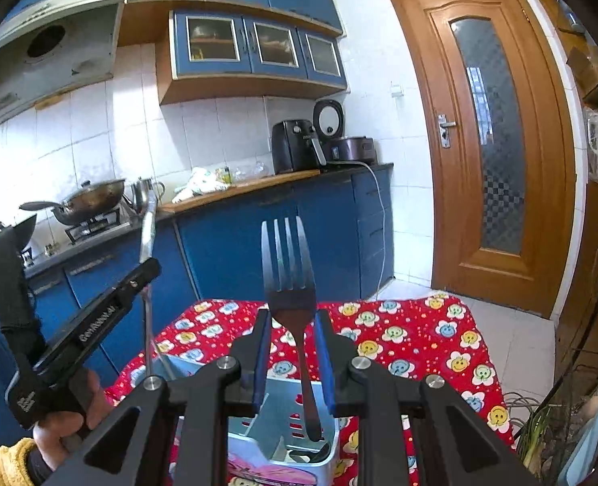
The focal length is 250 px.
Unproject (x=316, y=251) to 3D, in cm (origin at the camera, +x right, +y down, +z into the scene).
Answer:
(7.7, 3.6, 107.9)

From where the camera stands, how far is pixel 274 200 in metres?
0.886

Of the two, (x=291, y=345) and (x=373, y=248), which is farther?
(x=373, y=248)

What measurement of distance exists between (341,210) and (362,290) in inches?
20.37

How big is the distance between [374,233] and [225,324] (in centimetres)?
111.5

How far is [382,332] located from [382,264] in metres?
1.201

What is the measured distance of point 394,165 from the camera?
54.11 inches

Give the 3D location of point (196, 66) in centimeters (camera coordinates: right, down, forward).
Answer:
(-41.5, -74.1, 76.7)

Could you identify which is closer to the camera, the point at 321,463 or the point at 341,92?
the point at 321,463

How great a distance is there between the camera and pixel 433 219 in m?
1.297

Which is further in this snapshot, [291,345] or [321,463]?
[291,345]

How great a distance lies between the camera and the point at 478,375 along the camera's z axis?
0.218 m

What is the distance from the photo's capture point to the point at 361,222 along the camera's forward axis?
1.272 meters

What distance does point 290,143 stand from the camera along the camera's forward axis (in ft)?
3.740

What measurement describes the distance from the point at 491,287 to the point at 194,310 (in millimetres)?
1446

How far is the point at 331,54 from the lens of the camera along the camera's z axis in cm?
123.6

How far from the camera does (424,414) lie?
0.177 ft
